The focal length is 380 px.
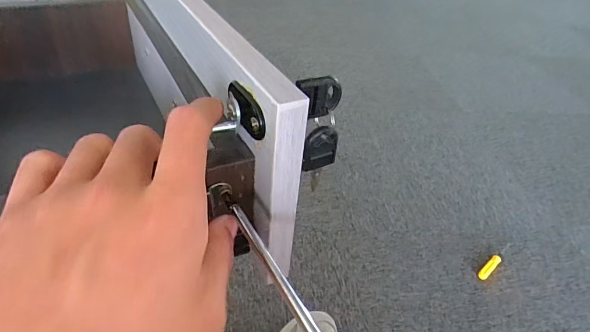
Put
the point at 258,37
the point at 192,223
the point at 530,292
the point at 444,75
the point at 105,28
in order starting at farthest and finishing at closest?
the point at 258,37 → the point at 444,75 → the point at 530,292 → the point at 105,28 → the point at 192,223

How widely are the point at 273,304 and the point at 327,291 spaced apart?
104 millimetres

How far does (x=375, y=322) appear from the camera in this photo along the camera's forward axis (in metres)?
0.663

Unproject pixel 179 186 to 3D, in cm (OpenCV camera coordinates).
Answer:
(-4.4, 0.8, 14.5)

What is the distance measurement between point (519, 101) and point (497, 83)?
0.174 meters

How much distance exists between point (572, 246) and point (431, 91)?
0.732 metres

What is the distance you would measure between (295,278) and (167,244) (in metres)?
0.614

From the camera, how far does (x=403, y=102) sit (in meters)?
1.314

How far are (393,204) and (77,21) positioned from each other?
0.727 metres

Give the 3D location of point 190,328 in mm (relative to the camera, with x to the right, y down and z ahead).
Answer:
(-36, 56, 131)

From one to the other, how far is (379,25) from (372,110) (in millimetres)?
937

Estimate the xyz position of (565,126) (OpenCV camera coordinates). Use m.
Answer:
(0.896, -0.130, 1.260)

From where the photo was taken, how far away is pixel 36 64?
38.5 cm

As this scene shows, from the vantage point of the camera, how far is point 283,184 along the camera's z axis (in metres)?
0.195

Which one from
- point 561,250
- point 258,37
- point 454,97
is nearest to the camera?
point 561,250

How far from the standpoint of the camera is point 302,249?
0.776 m

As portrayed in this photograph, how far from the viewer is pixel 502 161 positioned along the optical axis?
1.085 metres

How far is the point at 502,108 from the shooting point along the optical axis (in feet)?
4.283

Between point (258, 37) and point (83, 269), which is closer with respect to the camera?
point (83, 269)

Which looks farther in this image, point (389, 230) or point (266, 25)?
point (266, 25)

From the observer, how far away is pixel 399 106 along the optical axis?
1.284 m

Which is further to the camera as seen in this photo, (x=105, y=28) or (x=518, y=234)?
(x=518, y=234)

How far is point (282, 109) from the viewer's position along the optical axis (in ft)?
0.543
